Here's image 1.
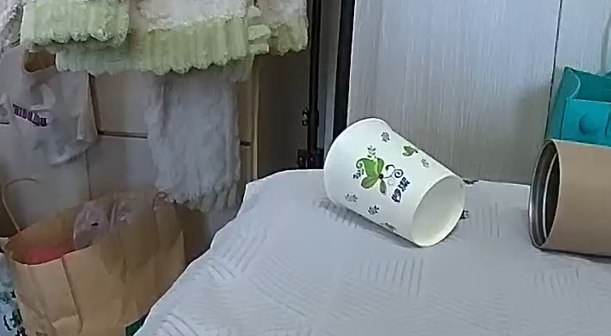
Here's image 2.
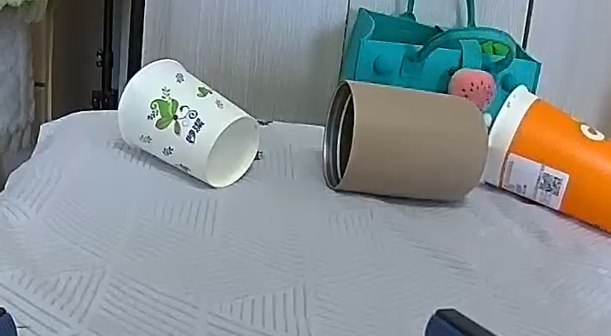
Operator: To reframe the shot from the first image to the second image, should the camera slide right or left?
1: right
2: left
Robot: 1
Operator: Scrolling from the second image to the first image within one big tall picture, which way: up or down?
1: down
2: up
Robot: 2
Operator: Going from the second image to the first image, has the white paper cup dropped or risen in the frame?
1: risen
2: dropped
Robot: 2
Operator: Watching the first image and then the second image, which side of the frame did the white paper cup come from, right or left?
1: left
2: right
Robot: 2
